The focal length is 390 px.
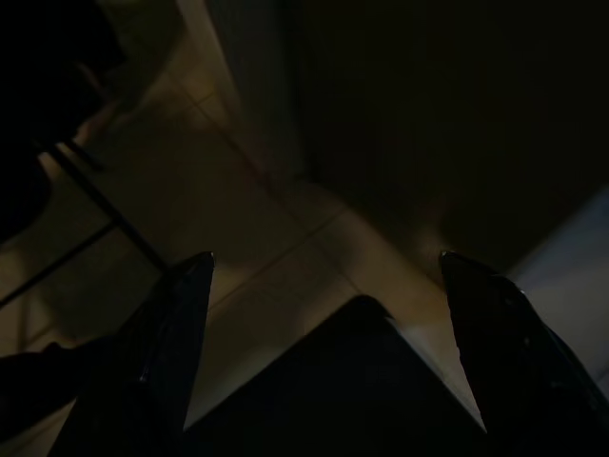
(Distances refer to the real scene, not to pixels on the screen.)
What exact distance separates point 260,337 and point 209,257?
82.3cm

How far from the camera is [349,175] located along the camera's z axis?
0.849 metres

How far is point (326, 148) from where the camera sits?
0.855 metres

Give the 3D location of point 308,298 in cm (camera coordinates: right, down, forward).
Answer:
(0.0, 17.0, 91.6)

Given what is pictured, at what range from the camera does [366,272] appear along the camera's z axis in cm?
92.4

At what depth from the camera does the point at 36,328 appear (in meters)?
0.952

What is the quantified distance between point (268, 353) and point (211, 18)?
676mm

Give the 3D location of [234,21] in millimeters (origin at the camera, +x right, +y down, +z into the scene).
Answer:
(-123, -340, 636)

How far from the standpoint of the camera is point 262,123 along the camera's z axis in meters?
0.851

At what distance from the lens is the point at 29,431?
0.854m

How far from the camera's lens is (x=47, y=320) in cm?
95.9

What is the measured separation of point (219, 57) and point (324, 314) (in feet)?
1.904

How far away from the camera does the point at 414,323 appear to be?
0.857 m

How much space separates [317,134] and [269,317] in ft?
1.427

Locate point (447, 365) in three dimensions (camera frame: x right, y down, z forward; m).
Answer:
(0.293, 0.292, 0.810)

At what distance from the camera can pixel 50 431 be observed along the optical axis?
2.816 feet

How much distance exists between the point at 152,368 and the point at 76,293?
109.2cm

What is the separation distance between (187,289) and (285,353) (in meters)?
0.824
